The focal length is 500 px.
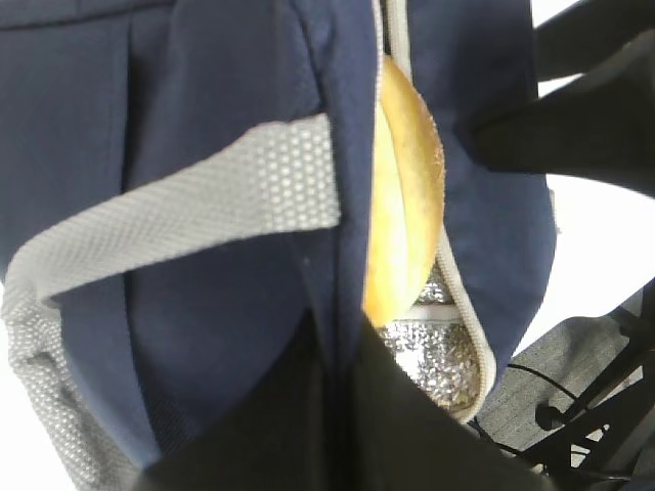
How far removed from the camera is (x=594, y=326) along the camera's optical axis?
151.2cm

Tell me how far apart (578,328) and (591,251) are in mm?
1207

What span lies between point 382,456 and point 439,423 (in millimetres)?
14

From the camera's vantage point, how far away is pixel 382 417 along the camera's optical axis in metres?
0.073

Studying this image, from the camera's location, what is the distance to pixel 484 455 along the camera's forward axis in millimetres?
63

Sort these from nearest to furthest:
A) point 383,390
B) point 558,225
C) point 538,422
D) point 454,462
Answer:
point 454,462
point 383,390
point 558,225
point 538,422

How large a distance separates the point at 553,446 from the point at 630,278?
0.684 ft

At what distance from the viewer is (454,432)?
0.070 metres

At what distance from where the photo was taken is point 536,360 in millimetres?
1434

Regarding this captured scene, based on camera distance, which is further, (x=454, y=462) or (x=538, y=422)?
(x=538, y=422)

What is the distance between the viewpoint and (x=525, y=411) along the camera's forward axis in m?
1.423

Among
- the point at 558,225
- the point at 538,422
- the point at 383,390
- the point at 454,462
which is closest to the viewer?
the point at 454,462

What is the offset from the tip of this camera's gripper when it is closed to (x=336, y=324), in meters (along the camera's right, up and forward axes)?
(0.000, 0.011, -0.015)

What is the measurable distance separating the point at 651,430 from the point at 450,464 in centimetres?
51.8

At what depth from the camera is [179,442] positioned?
0.451 feet

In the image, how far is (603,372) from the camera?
146.1cm

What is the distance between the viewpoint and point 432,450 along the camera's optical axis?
0.209 feet

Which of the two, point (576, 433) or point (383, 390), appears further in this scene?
point (576, 433)

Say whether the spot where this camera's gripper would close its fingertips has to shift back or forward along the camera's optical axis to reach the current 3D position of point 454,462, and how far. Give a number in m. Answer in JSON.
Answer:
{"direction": "back", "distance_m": 0.060}

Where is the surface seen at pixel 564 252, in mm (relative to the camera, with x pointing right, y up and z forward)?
(195, -20, 418)

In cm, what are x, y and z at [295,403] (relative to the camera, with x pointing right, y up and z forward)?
(-0.5, -2.7, 7.7)

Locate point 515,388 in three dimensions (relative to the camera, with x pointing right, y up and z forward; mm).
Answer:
(517, -441, 1397)

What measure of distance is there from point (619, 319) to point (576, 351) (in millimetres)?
150

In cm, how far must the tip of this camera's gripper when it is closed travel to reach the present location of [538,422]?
155.1

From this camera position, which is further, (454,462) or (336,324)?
(336,324)

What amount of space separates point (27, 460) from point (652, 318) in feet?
5.046
